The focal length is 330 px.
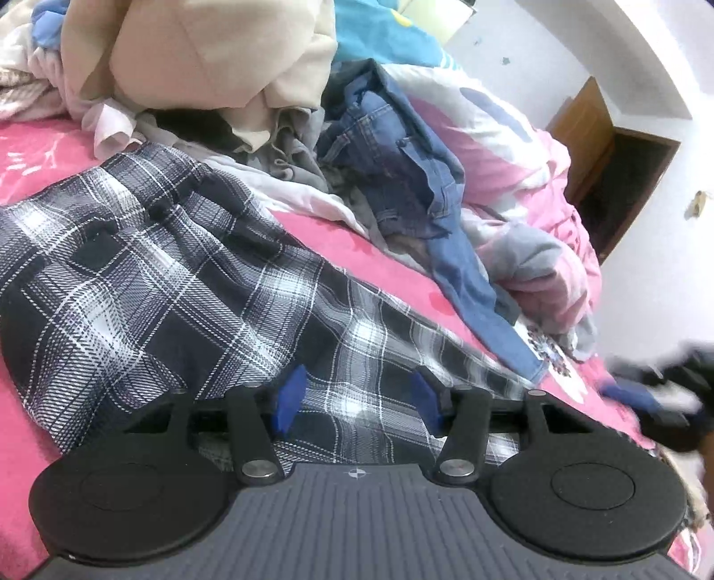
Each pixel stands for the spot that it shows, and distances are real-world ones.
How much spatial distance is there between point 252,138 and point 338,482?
0.343m

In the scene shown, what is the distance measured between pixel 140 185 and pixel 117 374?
8.5cm

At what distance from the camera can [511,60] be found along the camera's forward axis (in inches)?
74.10

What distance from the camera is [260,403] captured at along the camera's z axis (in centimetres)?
9.2

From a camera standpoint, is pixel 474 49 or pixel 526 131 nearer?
pixel 526 131

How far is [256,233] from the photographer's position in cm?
17.5

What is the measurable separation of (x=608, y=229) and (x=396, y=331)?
8.163 feet

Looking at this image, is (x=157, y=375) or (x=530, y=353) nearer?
(x=157, y=375)

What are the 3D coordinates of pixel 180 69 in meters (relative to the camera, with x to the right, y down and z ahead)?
(-0.153, -0.191, 0.209)

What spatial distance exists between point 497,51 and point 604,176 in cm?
139.6

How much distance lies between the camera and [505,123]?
1.661 feet

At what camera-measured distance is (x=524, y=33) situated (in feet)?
5.697

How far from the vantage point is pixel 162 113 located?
0.268 meters

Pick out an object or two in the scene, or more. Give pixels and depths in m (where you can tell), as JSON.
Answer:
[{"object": "jeans", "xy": [402, 179], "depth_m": 0.394}, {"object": "quilt", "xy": [513, 147], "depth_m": 0.520}, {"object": "shirt", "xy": [179, 268], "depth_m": 0.135}, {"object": "bed", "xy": [45, 147]}]

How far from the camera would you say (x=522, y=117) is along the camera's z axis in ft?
1.903

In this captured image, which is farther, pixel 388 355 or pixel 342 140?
pixel 342 140

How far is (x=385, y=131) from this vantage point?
0.364 meters

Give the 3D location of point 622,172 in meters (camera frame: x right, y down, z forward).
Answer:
(2.132, -0.974, 1.941)
